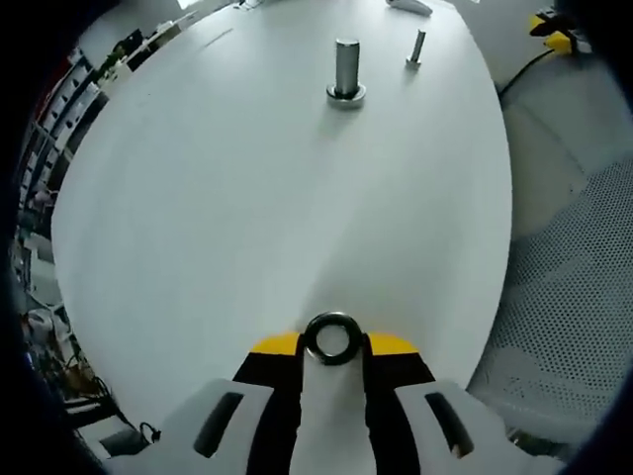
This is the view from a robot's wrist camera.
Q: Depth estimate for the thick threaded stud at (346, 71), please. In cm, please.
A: The thick threaded stud at (346, 71) sits about 12.5cm away.
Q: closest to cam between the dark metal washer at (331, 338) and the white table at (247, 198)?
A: The nearer one is the dark metal washer.
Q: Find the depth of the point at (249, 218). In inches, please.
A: Maybe 5.9in.
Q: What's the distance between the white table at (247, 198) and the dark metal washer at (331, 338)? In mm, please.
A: It comes to 120mm.
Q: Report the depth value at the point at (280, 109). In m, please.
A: Maybe 0.170m.
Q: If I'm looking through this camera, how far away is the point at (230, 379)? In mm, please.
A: The point at (230, 379) sits about 125mm away.
